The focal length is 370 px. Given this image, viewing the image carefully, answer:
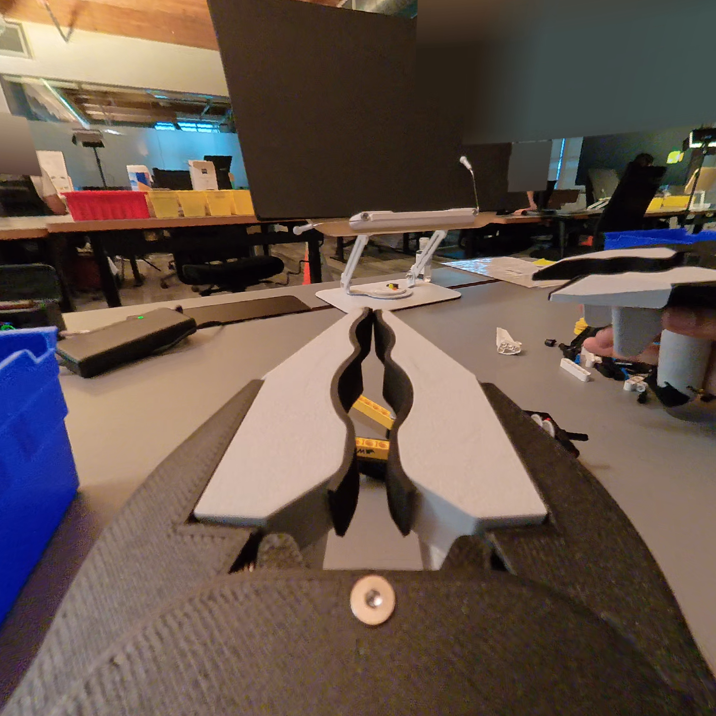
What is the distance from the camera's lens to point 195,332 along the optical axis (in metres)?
0.474

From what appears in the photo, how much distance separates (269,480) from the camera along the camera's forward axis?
0.072 m

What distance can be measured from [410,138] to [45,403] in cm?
53.0

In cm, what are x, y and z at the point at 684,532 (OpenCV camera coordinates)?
(18.1, 9.6, 19.7)

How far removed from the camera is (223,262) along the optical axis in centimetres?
228.1

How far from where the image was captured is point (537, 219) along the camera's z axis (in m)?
2.432

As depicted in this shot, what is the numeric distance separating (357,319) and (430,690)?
95mm

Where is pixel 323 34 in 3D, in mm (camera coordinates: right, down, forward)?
(-44, -431, 483)

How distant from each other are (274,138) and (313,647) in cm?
52.0

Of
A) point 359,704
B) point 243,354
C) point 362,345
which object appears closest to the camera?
point 359,704

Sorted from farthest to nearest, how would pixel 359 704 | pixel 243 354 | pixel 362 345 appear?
pixel 243 354, pixel 362 345, pixel 359 704

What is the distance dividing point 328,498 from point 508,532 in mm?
32

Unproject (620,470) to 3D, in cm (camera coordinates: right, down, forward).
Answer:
(17.7, 7.6, 24.1)

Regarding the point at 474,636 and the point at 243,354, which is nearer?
the point at 474,636

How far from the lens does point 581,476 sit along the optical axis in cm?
7.0

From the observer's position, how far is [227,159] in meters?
3.947

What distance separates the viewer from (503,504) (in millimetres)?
66

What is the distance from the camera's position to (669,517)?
0.678ft

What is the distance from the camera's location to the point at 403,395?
0.328 feet

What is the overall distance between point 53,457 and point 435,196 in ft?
1.716

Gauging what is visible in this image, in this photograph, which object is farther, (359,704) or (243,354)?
(243,354)

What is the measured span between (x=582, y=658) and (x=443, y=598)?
0.057 ft

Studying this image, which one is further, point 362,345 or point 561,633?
point 362,345
